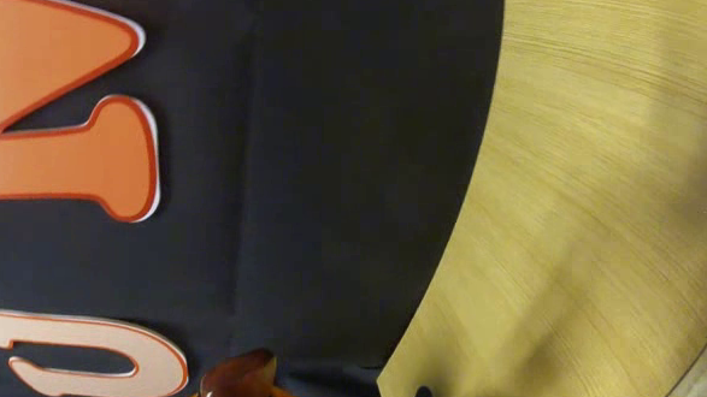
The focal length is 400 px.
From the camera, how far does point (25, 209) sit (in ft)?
0.825

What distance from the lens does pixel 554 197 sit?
1.264 feet

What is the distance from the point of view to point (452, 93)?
384 millimetres

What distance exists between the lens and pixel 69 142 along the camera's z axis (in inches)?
9.54

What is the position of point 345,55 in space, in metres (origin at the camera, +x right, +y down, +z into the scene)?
(0.000, -0.136, 0.309)

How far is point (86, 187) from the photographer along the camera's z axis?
0.266 meters

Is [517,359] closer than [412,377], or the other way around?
[517,359]

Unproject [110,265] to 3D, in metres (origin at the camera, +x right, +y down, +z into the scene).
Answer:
(-0.232, 0.074, 0.314)

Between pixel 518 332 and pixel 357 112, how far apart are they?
0.329 metres

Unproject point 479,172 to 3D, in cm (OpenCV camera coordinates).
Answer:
(17.3, -4.0, 50.1)

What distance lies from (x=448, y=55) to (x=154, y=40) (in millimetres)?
273

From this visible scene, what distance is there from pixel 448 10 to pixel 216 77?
242 millimetres

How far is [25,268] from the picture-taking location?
0.277 metres

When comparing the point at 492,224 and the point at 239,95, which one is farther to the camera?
the point at 492,224

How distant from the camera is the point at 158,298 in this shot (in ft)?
1.170

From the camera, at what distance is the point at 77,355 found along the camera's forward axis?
367 millimetres

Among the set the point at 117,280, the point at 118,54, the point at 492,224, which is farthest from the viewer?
the point at 492,224

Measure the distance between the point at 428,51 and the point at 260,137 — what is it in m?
0.189

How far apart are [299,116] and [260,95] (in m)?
0.038

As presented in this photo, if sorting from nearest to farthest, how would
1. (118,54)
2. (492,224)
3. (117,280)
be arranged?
(118,54) → (117,280) → (492,224)

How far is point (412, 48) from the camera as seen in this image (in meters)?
0.336

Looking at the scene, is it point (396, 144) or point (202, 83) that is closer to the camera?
point (202, 83)

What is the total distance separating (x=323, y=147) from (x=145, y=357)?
369 millimetres
